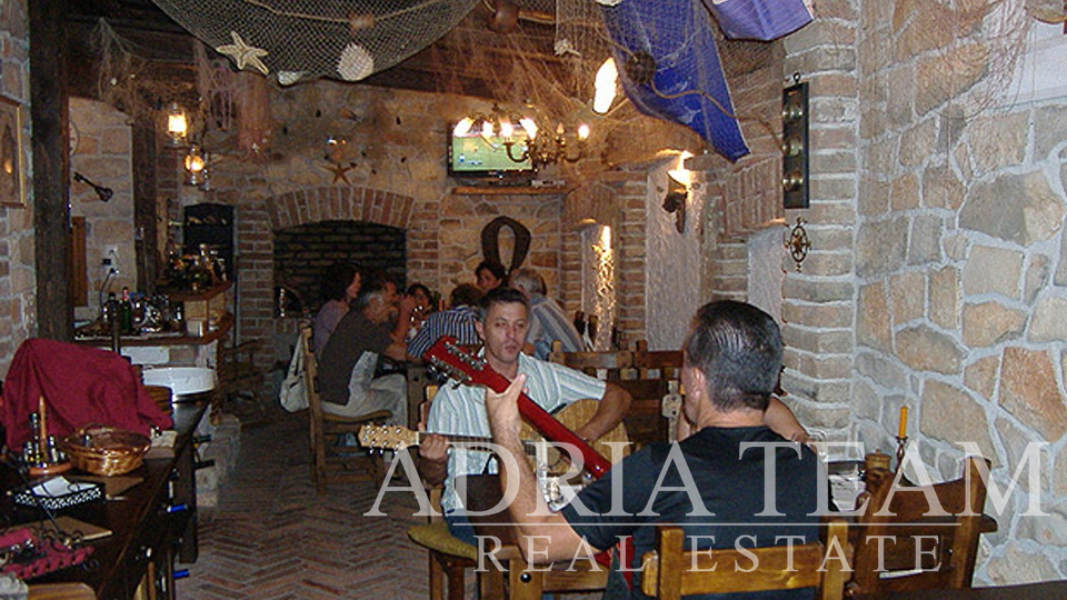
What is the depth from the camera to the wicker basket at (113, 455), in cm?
296.1
